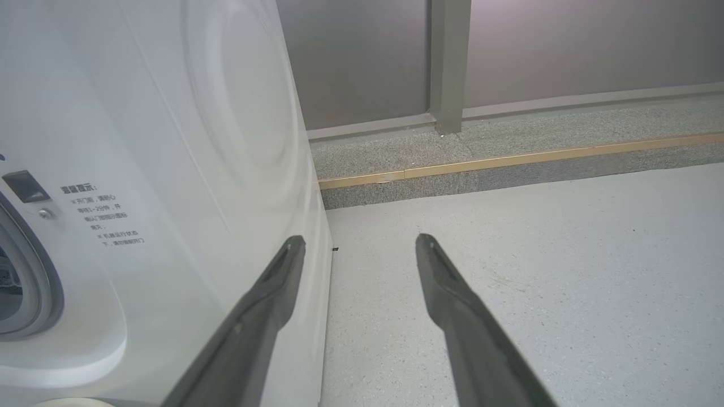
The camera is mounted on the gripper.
Query: How distant is the surface at x=318, y=123 from the surface at x=158, y=216?
[A] 56.3 cm [B] 97.3 cm [C] 32.5 cm
Result: [B] 97.3 cm
Query: The surface at x=435, y=50 vs the surface at x=405, y=392, which is nearer the lens?
[A] the surface at x=435, y=50 [B] the surface at x=405, y=392
Result: [B] the surface at x=405, y=392
Query: Identify the one closer to the camera: the surface at x=158, y=216 or the surface at x=459, y=344.
[A] the surface at x=459, y=344 [B] the surface at x=158, y=216
Result: [A] the surface at x=459, y=344
Query: Could you check if the surface at x=318, y=123 is closer to the camera than 67 cm?
[A] Yes [B] No
Result: [B] No
Query: Please determine how far apart the surface at x=435, y=50 and the surface at x=459, y=344 are.
[A] 53.9 cm [B] 105.1 cm
Result: [B] 105.1 cm
Query: Not the pixel distance, the real one: how far is the surface at x=405, y=392 from the surface at x=354, y=307?
[A] 40.6 cm [B] 20.2 cm
Result: [B] 20.2 cm
